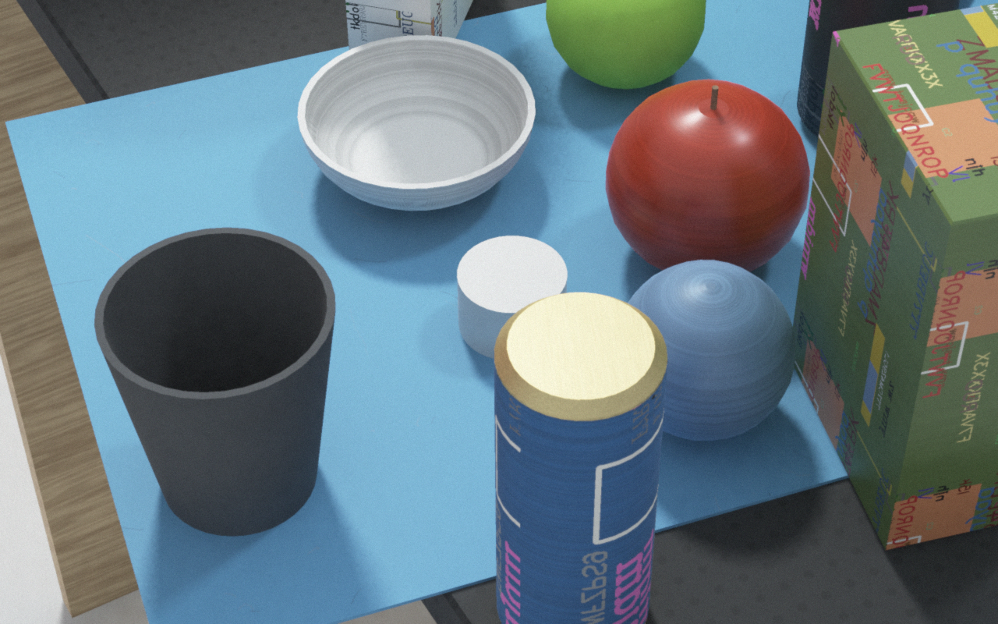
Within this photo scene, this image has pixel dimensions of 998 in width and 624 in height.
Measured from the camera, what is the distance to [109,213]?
34.52 inches

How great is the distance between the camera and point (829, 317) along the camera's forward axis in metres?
0.760

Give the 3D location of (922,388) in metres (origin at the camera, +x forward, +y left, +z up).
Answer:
(0.688, -0.139, -0.025)

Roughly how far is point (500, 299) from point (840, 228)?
0.460 ft

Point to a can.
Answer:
(577, 460)

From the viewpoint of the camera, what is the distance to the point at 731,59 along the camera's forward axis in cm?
94.6

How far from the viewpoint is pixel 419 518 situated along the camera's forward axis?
0.762 metres

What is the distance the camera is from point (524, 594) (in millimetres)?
693

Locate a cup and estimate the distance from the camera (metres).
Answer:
(222, 342), 0.769 metres

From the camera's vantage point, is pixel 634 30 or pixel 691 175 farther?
pixel 634 30

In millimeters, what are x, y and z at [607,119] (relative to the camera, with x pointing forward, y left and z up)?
(917, -48, 84)

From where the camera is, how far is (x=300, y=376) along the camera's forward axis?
0.699 meters

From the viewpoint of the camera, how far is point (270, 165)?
35.32 inches

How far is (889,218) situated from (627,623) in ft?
0.528

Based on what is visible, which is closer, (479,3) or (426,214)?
(426,214)

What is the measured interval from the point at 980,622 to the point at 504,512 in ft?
0.590

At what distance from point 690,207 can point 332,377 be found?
0.152 metres

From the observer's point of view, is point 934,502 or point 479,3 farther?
point 479,3

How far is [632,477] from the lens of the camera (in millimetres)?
649
